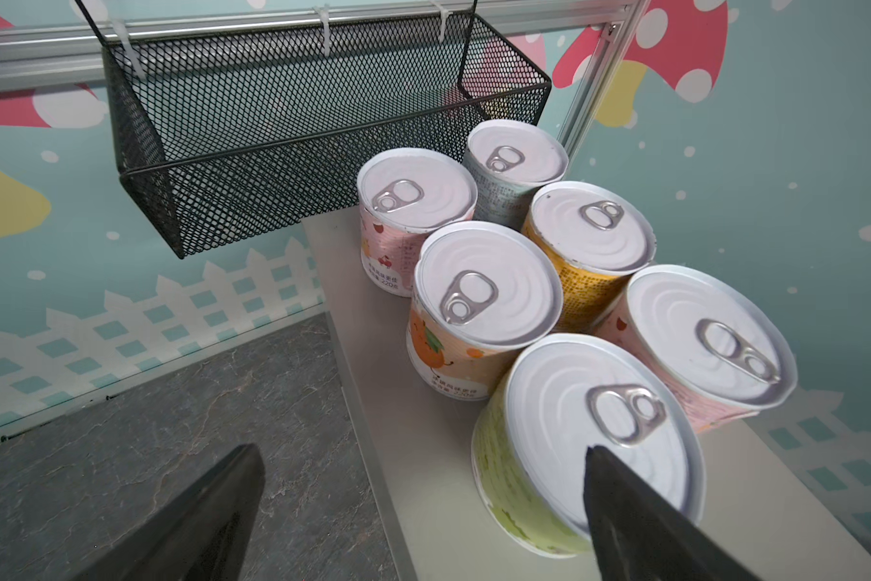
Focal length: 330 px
The TCP, moving up or down in the tool frame to center on the can at [418, 190], needs to go 44mm up.
Looking down the gripper's axis, the fingertips are behind the can at [418, 190] by 141mm.
To line the gripper up with the can at [418, 190], it needs to move 2mm right.
